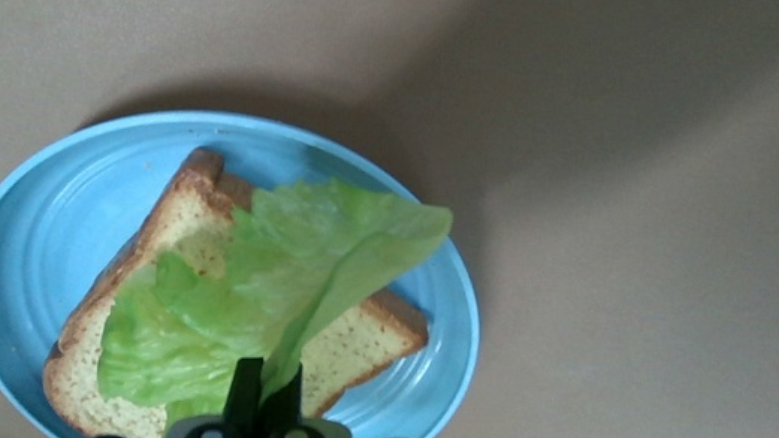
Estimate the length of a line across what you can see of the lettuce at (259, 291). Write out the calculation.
True size ≈ 10.1 cm
Endpoints: (117, 396), (393, 193)
Size in the image = sqrt((393 - 117)^2 + (396 - 193)^2) = 343 px
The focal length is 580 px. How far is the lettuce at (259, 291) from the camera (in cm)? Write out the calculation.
Distance = focal length * true size / size in the image = 580 * 10.1 / 343 = 17.1 cm
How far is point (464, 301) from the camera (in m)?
0.206
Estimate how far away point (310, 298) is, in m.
0.155
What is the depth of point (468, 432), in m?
0.283
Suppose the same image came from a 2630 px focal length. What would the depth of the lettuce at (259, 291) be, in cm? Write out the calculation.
Distance = focal length * true size / size in the image = 2630 * 10.1 / 343 = 77.4 cm
